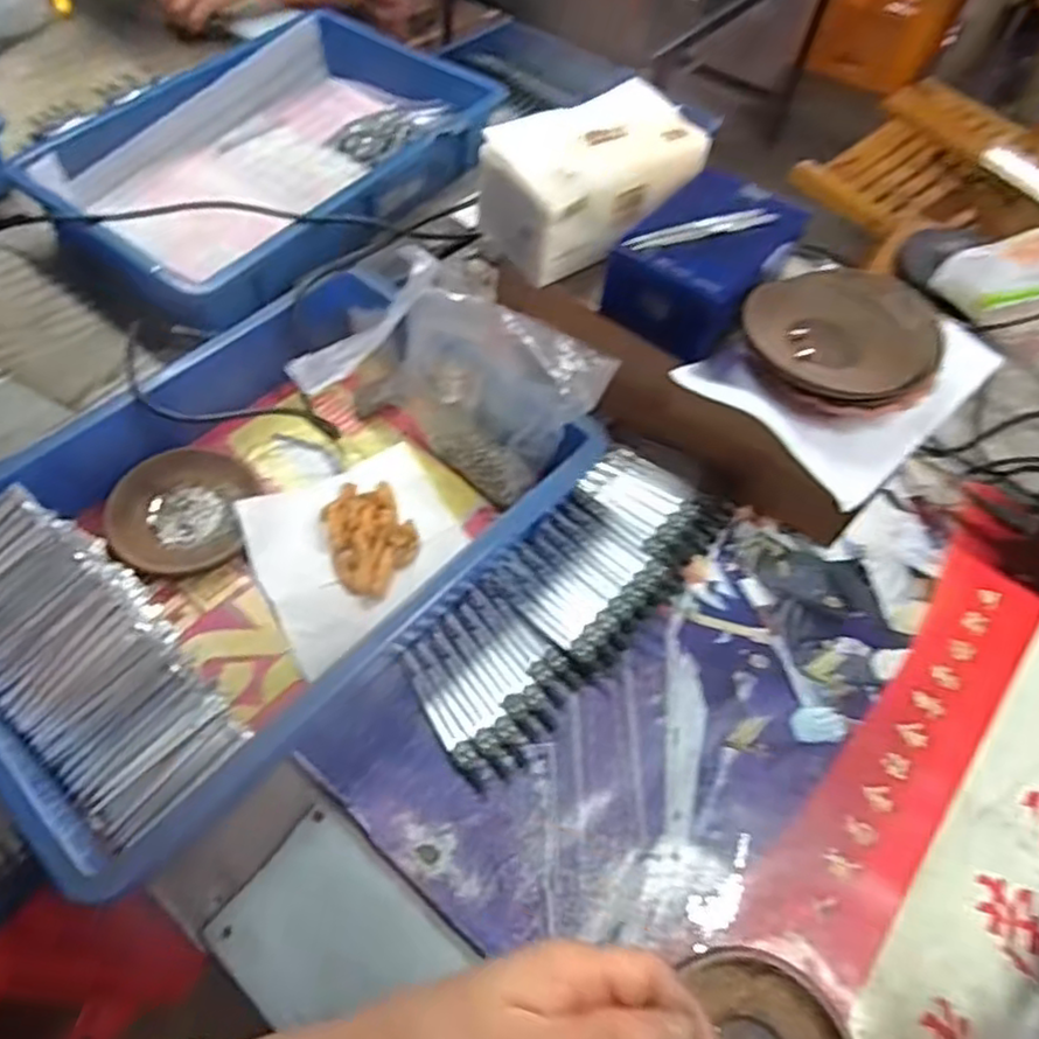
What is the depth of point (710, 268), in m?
0.536
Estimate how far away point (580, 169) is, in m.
0.556
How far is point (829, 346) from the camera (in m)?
0.528
